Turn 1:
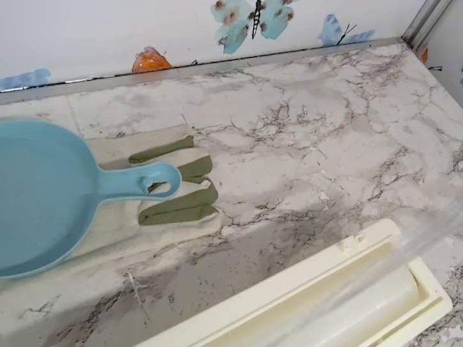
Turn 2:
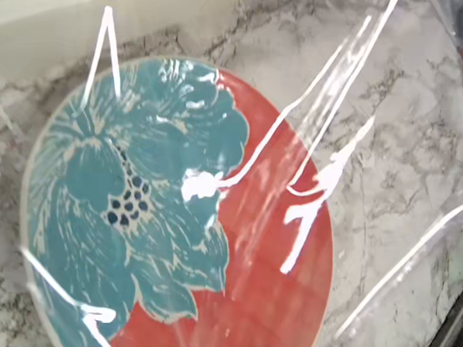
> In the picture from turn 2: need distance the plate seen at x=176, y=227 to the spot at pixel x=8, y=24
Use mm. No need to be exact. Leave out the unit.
147
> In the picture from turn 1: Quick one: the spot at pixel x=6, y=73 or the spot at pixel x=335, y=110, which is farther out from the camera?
spot at pixel x=335, y=110
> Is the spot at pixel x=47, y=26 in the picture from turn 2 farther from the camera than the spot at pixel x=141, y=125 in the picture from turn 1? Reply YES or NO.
NO
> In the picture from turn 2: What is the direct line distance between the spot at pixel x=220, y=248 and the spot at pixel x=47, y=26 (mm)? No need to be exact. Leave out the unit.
167
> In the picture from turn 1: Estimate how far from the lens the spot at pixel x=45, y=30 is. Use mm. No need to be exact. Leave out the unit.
454
